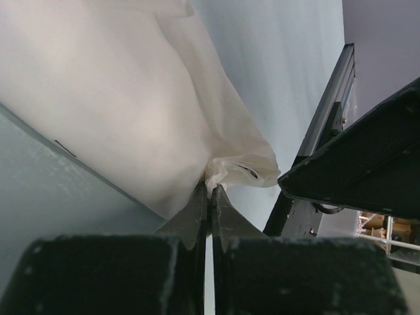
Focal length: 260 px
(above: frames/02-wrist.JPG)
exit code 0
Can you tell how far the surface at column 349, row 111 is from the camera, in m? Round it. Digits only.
0.56
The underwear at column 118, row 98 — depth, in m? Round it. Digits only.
0.10
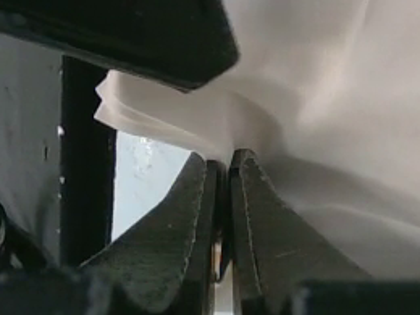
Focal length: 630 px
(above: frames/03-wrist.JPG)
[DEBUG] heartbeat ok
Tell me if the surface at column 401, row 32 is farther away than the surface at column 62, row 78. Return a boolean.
False
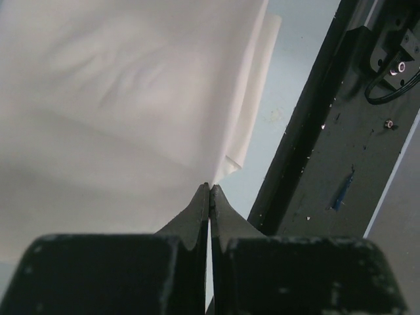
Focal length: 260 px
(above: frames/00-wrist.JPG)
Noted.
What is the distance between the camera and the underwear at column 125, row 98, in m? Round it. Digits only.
0.17
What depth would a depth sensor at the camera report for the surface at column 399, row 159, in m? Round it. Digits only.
0.29
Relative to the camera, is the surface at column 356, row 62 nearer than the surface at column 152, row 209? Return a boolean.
False
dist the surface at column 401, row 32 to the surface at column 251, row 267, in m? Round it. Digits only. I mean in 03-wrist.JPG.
0.06
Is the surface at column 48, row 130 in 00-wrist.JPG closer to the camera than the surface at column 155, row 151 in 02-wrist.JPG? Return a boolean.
False
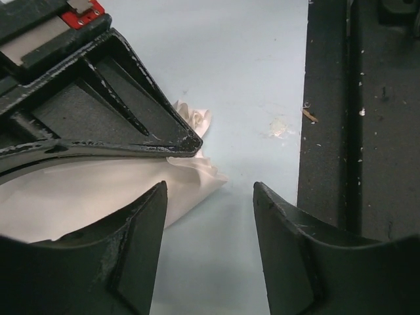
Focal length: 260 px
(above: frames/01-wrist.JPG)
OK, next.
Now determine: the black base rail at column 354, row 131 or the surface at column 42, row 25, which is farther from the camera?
black base rail at column 354, row 131
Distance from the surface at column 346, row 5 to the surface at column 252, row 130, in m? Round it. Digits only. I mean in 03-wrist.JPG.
0.04
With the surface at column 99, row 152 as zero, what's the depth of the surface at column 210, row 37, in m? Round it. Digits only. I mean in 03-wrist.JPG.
-0.14
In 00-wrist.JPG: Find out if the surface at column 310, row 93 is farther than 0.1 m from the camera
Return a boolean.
True
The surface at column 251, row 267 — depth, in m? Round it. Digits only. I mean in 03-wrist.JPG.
0.08
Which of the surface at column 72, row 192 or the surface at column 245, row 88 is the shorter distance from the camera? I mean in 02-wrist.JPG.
surface at column 72, row 192
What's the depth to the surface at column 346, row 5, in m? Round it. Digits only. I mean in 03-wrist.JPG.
0.12
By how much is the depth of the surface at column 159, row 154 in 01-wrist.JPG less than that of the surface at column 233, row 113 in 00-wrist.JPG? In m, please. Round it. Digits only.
0.05
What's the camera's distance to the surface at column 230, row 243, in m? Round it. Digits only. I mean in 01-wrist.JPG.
0.16
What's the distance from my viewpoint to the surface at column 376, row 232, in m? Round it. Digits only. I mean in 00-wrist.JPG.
0.30
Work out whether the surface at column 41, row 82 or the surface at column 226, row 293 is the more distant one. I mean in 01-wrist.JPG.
surface at column 226, row 293
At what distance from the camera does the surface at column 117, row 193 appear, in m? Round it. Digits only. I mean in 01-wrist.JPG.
0.18
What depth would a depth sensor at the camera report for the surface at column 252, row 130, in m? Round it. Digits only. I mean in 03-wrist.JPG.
0.14
